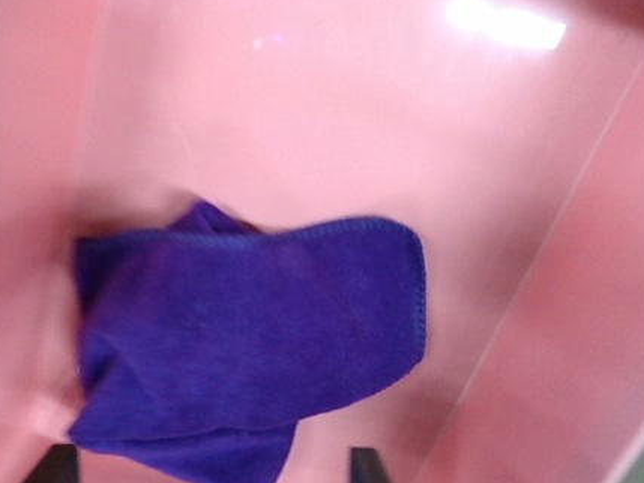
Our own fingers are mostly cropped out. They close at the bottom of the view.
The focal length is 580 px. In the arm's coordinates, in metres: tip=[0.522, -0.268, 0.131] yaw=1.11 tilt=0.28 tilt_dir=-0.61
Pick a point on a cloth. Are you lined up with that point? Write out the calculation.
Cloth: at (246, 338)
Spot straight below the gripper: (239, 305)
Gap right in the image: about 0.003 m
Gap up in the image: about -0.017 m
Image right, in the arm's axes = (cos(yaw), sin(yaw)) = (cos(1.11), sin(1.11)) = (0.445, 0.896)
Image up, in the arm's axes = (-sin(yaw), cos(yaw)) = (-0.896, 0.445)
Move = gap right * image right + gap up * image up = 0.003 * (0.445, 0.896) + (-0.017) * (-0.896, 0.445) = (0.017, -0.005) m
Target = tip + move = (0.522, -0.268) + (0.017, -0.005) = (0.539, -0.273) m
Distance to move = sqrt(0.017^2 + (-0.005)^2) = 0.018 m
Lined up (within 0.02 m)? 0.018 < 0.02, so yes
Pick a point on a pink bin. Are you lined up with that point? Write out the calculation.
Pink bin: at (554, 272)
Spot straight below the gripper: (239, 305)
Gap right in the image: about 0.142 m
Gap up in the image: about 0.011 m
Image right, in the arm's axes = (cos(yaw), sin(yaw)) = (cos(1.11), sin(1.11)) = (0.445, 0.896)
Image up, in the arm's axes = (-sin(yaw), cos(yaw)) = (-0.896, 0.445)
Move = gap right * image right + gap up * image up = 0.142 * (0.445, 0.896) + 0.011 * (-0.896, 0.445) = (0.053, 0.132) m
Target = tip + move = (0.522, -0.268) + (0.053, 0.132) = (0.575, -0.136) m
Distance to move = sqrt(0.053^2 + 0.132^2) = 0.142 m
Lined up (within 0.02 m)? 0.142 >= 0.02, so no
